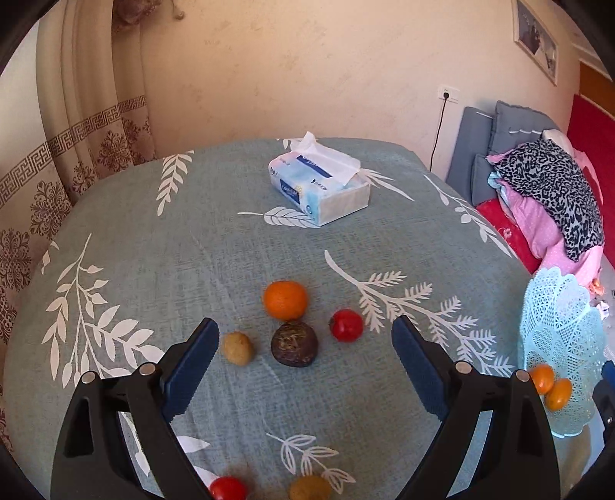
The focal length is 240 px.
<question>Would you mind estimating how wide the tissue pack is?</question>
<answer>7.2 cm.</answer>
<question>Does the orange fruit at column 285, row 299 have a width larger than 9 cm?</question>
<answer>Nope.</answer>
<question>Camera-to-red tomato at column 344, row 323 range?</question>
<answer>18.9 cm.</answer>
